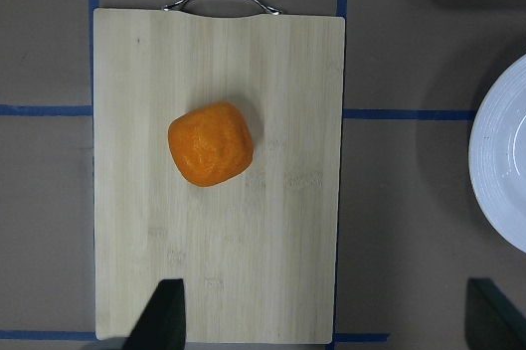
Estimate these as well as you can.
How wide do my fingers need to spread to hold the orange? (in meters) Answer in a sentence.
The physical width of the orange comes out to 0.070 m.

Tell me the distance from the viewpoint to the orange. (in meters) Answer in a sentence.
The picture puts the orange at a depth of 0.388 m.

